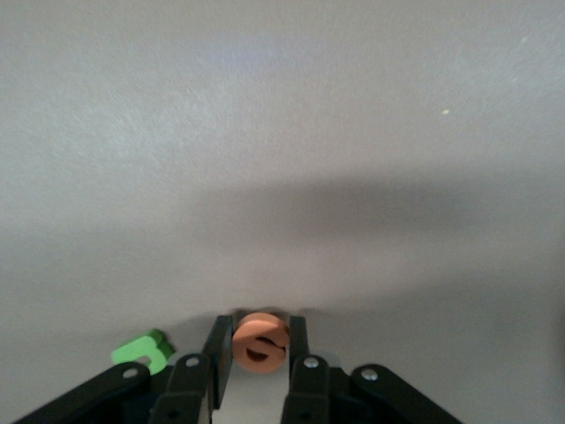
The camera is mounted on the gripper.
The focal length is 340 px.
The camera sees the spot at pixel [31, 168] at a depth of 0.159 metres.
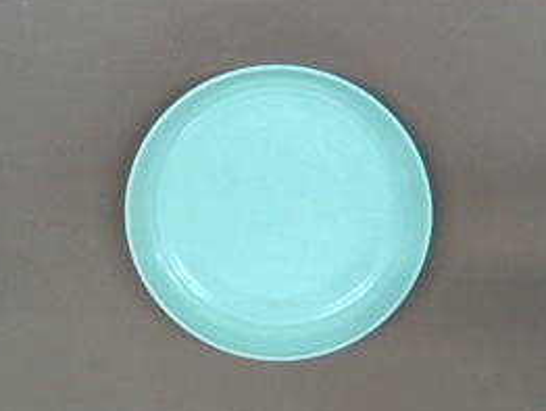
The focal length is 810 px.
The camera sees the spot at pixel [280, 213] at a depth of 0.542 metres.
